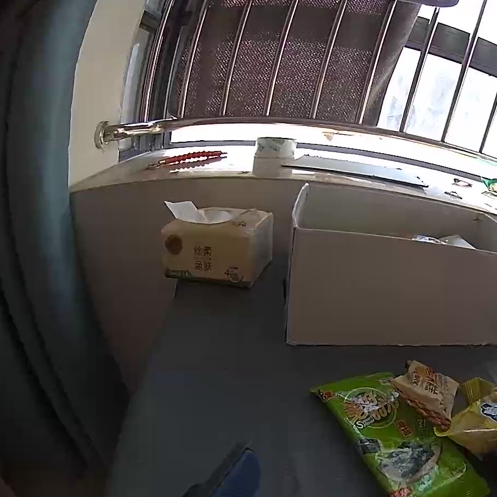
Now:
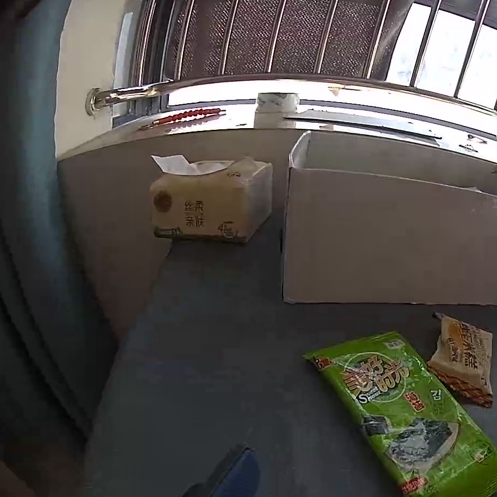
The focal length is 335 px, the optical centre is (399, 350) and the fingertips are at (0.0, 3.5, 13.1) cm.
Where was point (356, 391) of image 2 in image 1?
[354, 419]
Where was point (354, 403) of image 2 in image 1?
[352, 428]
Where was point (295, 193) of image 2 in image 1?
[298, 249]
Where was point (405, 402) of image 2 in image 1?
[395, 428]
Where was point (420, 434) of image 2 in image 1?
[407, 454]
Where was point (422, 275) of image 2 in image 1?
[409, 319]
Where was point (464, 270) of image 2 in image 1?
[446, 315]
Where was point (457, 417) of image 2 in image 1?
[439, 441]
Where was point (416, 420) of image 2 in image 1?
[404, 443]
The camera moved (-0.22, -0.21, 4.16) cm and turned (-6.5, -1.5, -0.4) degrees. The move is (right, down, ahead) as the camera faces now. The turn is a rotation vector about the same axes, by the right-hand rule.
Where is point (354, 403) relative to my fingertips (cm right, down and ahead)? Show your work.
In image 1: (352, 428)
Lens distortion: too large to triangulate
Depth ≈ 20.4 cm
Right of the camera = (x − centre x) × depth ÷ focal length = (354 − 399) × 20.4 ÷ 335 = -2.7 cm
Down from the camera = (y − centre y) × depth ÷ focal length = (403 − 350) × 20.4 ÷ 335 = 3.2 cm
Offset = (right, down, depth) − fingertips = (-2.7, 3.2, 20.4) − (0.0, 3.5, 13.1) = (-2.7, -0.3, 7.3) cm
Between the fingers? no
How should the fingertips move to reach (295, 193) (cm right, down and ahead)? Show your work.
In image 1: (298, 249)
Lens distortion: too large to triangulate
Depth ≈ 21.1 cm
Right of the camera ≈ -7.4 cm
Down from the camera ≈ -11.2 cm
Offset = (right, down, depth) − fingertips = (-7.4, -11.2, 21.1) − (0.0, 3.5, 13.1) = (-7.4, -14.7, 8.0) cm
Between the fingers? no
